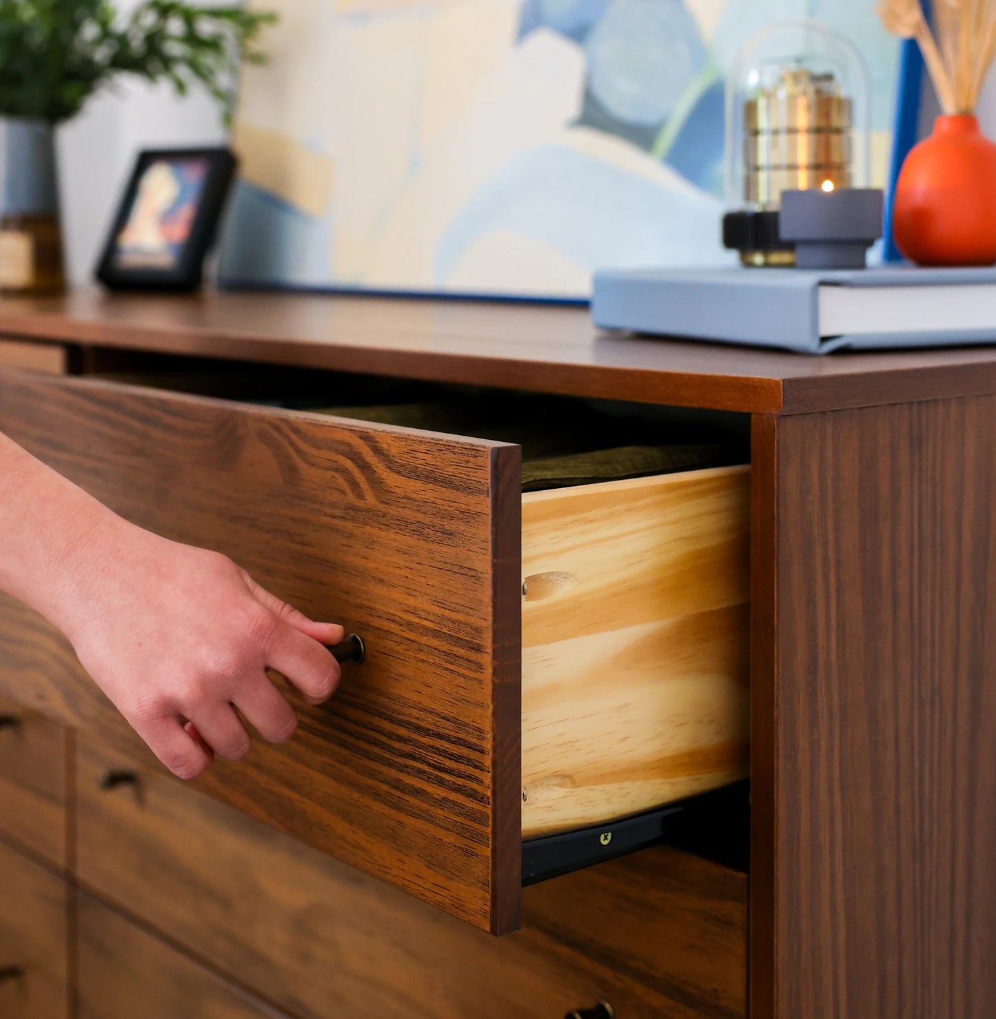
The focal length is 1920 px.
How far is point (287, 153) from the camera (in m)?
2.180
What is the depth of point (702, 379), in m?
1.226
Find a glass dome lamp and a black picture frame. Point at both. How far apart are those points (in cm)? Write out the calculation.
Glass dome lamp: at (799, 147), depth ~ 149.6 cm
Black picture frame: at (194, 238), depth ~ 216.0 cm
Difference in the image plane ~ 57.5 cm
Depth difference = 216.0 - 149.6 = 66.4 cm
Total distance = sqrt(difference in the image plane**2 + depth difference**2) = sqrt(57.5**2 + 66.4**2) = 87.8 cm
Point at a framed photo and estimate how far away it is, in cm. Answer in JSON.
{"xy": [167, 219], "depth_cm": 221.2}
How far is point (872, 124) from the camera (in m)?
1.584
